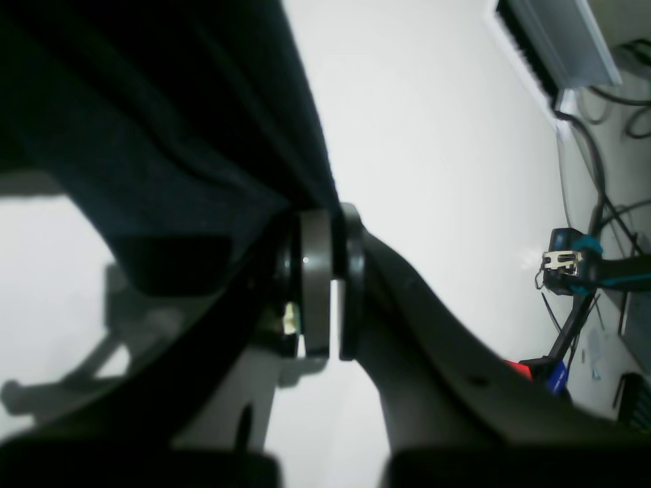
> Can you tell how far the t-shirt at [127, 122] is from the camera? Report lengths in inches.
Depth: 5.4 inches.
> Estimate how far from the lens the surface at [530, 335] is. Report lengths in inches.
Estimated at 16.4 inches.
> Which one is closer up, the surface at [114, 352] or the surface at [289, 254]?
The surface at [289, 254].
> Depth reading at the surface at [38, 92]? Report lengths in inches.
About 4.9 inches from the camera.
> Which is nearer in depth, the surface at [12, 156] or the surface at [525, 51]?
the surface at [12, 156]
> Now find how far the surface at [487, 292] is from the t-shirt at [127, 122]. Report lengths in inches.
Roughly 12.6 inches.
> What depth would a depth sensor at the camera report for the surface at [487, 292]? Report lengths in inches.
It's about 13.7 inches away.
> The surface at [38, 92] from the surface at [525, 51], distance? Report lengths in inches.
Roughly 15.7 inches.
